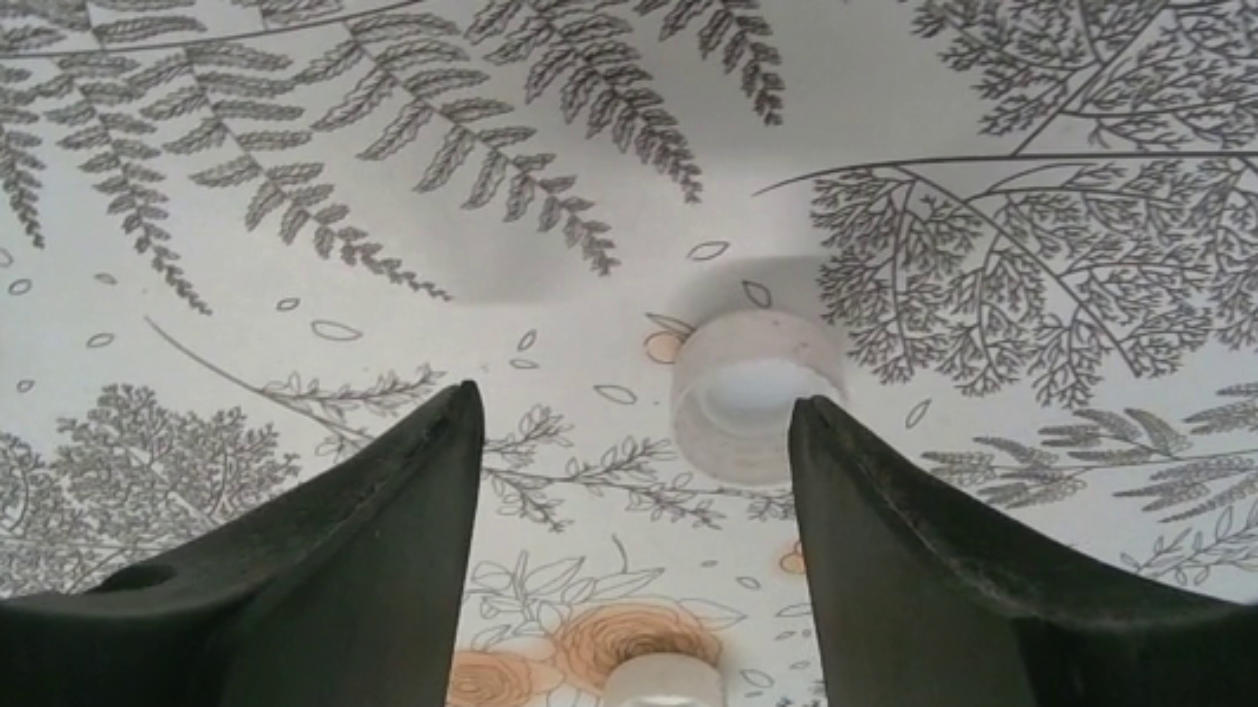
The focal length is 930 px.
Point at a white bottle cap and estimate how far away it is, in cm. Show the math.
Position in the image: (748, 365)
Edge pixels: (672, 397), (843, 397)
Size in the image = 843 - 672 = 171 px
True size ≈ 3.0 cm
Distance = focal length · true size / size in the image = 930 · 3.0 / 171 = 16.3 cm
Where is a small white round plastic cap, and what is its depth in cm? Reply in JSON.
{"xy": [665, 701], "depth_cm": 21.8}
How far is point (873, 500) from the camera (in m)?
0.097
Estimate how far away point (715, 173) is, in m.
0.146
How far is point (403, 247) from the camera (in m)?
0.155
